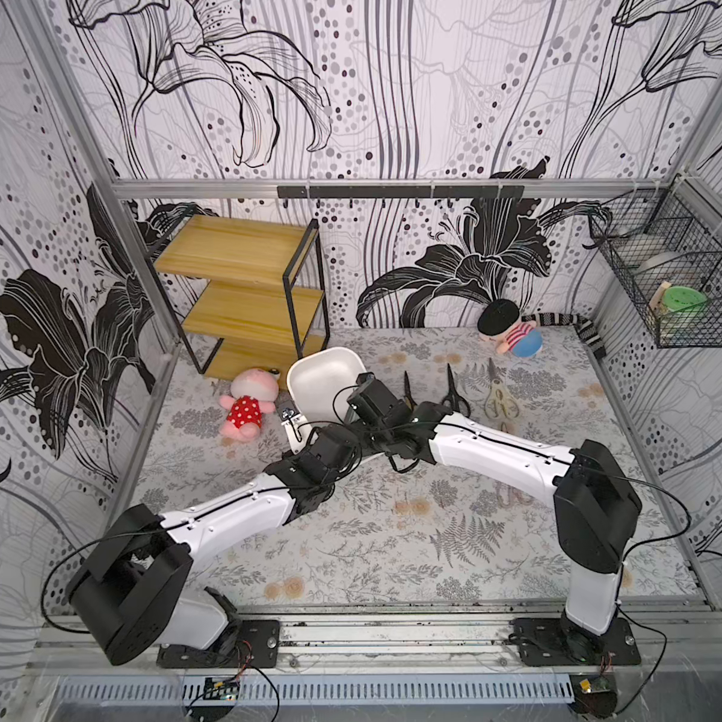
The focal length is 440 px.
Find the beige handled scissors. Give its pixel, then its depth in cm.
(497, 404), 106.7 cm
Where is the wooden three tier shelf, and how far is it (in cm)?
(239, 296), 106.8 cm
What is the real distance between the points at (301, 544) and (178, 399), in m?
0.49
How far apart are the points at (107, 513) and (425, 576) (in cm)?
69.2
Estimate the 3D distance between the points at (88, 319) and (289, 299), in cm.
41.5
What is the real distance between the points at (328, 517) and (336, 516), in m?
0.02
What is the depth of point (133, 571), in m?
0.48
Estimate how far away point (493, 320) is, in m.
1.16
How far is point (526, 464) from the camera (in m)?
0.52
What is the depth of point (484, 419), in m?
1.05
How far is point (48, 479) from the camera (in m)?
0.79
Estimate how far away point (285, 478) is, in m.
0.62
